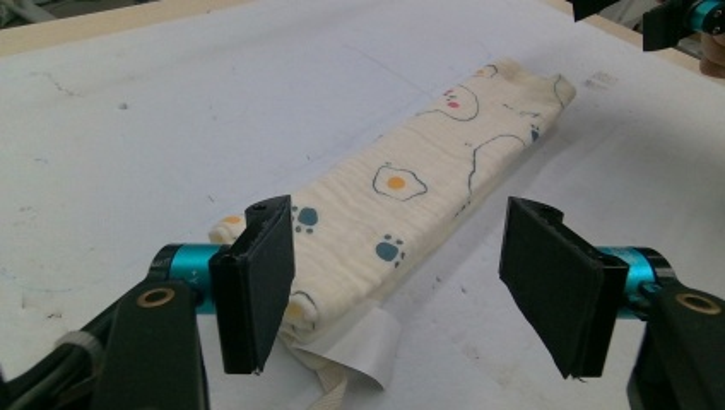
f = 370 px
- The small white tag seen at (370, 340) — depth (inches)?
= 6.3
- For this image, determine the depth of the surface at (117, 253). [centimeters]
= 17.8
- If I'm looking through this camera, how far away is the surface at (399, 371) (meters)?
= 0.165
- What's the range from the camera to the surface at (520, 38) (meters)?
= 0.414
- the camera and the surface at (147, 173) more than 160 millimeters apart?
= yes
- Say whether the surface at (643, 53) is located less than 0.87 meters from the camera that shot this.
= yes
